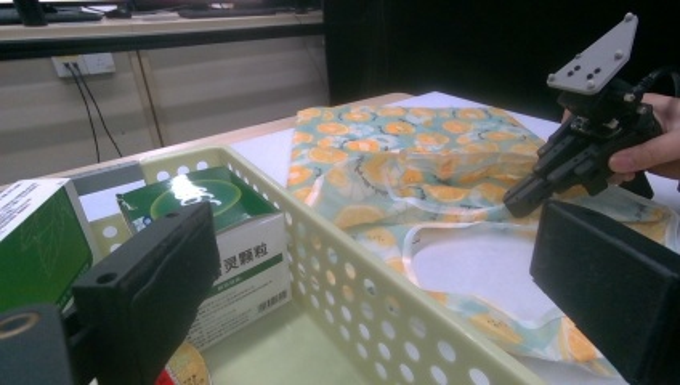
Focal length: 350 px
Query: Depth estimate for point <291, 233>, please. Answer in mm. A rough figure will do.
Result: 221 mm.
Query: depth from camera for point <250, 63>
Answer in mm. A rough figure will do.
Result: 1590 mm.
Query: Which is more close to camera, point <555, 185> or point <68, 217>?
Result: Point <68, 217>.
